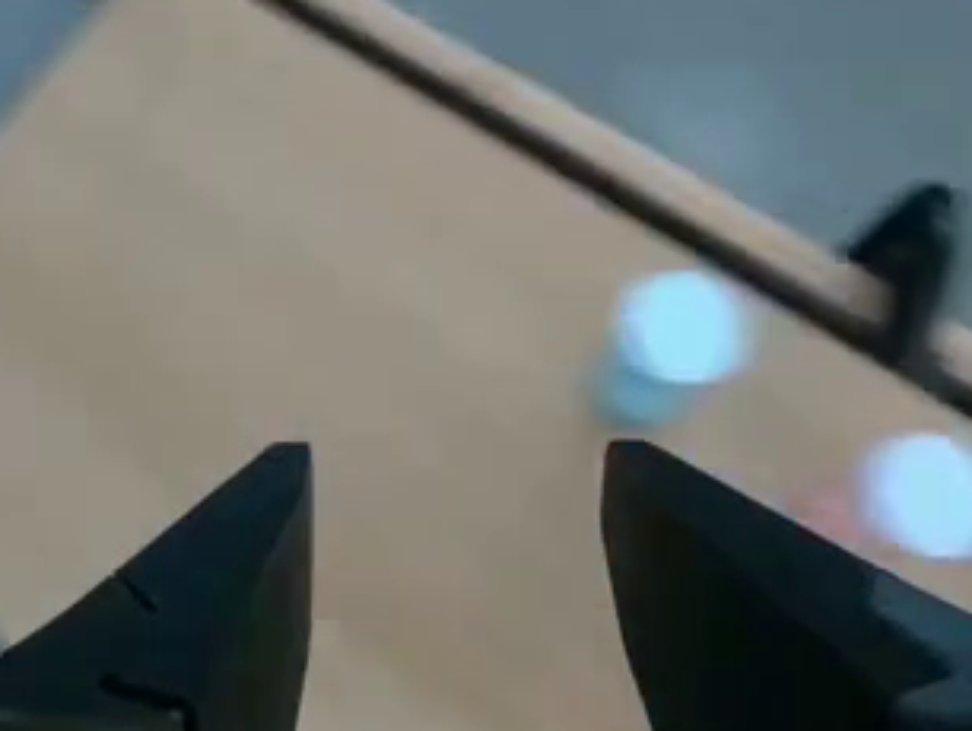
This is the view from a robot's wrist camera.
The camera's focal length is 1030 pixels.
The real width of the white cap at x=684, y=338 is roughly 2.8 cm.
